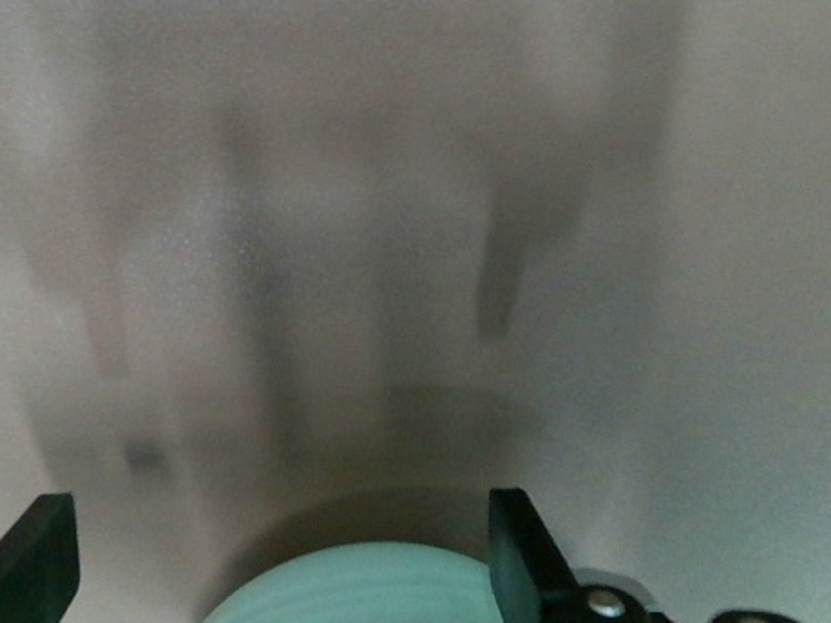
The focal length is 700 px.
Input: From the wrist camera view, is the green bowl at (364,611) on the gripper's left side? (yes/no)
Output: No.
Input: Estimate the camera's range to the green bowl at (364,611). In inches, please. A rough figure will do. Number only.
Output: 6
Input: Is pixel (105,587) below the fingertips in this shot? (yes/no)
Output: Yes.
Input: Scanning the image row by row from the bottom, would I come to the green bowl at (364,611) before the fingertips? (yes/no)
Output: Yes.
